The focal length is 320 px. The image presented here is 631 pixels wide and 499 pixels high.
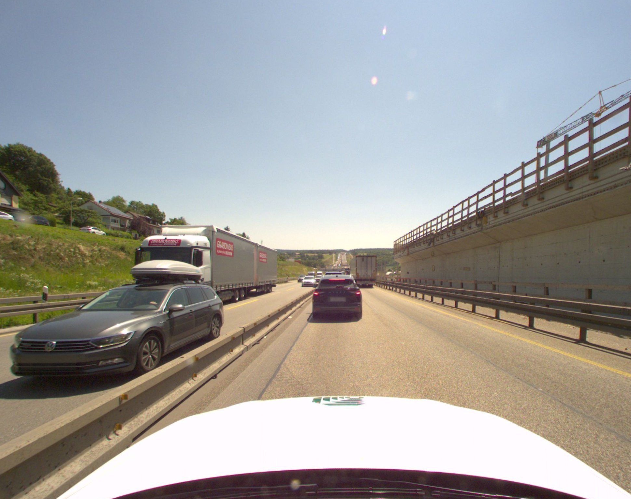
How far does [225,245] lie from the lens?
17404 millimetres

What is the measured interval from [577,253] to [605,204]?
2608mm

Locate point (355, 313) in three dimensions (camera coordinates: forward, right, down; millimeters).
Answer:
(10459, 1347, 2141)

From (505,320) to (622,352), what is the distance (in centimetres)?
443

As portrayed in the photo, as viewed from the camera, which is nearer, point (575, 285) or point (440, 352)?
point (440, 352)

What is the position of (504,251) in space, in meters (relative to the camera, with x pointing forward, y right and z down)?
(17.53, 10.84, 0.13)

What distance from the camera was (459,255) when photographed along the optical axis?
80.2 ft

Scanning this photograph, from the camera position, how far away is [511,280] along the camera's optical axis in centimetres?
1667

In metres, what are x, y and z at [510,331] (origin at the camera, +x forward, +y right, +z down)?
(8.00, 5.21, 2.18)

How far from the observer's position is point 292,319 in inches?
443

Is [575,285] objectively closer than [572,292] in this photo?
Yes

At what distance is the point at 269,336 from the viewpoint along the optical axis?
8151 mm

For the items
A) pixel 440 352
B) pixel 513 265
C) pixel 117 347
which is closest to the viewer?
pixel 117 347

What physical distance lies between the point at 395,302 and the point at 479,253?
24.7ft

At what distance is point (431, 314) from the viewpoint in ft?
38.9

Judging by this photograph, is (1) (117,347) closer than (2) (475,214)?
Yes

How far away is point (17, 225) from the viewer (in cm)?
3656

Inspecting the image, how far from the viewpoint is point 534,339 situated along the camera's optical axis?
22.9 ft

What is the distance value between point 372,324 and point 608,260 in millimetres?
8739

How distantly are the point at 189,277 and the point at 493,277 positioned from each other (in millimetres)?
17687

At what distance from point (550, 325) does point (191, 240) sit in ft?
46.0

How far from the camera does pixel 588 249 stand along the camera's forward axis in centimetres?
1149

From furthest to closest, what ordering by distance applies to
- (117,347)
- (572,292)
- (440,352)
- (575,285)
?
(572,292) > (575,285) > (440,352) > (117,347)
